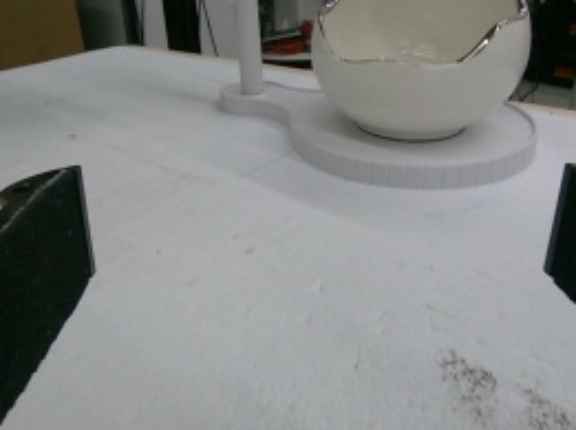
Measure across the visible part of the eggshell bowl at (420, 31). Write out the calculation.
Actual span ≈ 12.3 cm
Edges: (312, 49), (528, 49)
Span in pixels = 528 - 312 = 216 px
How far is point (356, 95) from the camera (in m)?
0.287
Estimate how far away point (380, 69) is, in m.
0.266
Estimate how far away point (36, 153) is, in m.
0.355
